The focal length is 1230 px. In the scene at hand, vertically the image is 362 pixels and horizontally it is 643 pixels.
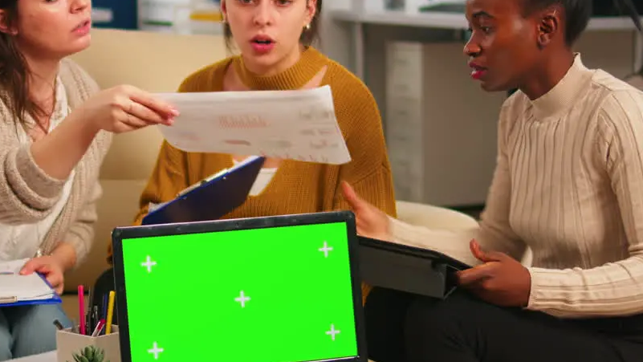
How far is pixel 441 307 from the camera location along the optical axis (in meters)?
1.70

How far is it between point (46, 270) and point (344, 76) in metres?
0.62

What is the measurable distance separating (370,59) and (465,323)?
4.42 meters

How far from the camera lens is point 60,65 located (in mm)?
2215

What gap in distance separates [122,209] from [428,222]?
647 mm

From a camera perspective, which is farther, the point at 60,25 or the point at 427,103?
the point at 427,103

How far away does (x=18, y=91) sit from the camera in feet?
6.37

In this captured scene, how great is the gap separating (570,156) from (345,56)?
452 cm

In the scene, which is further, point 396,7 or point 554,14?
point 396,7

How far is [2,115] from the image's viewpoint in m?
1.91

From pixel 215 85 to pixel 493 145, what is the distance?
3368 mm

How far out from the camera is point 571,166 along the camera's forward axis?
1.82 metres

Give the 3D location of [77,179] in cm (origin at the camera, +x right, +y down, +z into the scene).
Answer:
(-42, 0, 213)

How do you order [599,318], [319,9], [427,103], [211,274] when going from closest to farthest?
1. [211,274]
2. [599,318]
3. [319,9]
4. [427,103]

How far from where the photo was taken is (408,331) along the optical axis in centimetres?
173

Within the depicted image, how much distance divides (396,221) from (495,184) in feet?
0.57

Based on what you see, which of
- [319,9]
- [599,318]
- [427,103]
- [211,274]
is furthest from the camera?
[427,103]

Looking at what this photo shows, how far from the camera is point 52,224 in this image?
84.7 inches

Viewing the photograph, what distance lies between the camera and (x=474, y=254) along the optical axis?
1751mm

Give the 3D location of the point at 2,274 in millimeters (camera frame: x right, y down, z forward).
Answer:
(-525, 154, 2000)

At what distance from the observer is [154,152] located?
2648 millimetres

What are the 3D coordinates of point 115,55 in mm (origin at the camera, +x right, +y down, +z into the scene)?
(-445, -271, 2656)

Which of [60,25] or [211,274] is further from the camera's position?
[60,25]
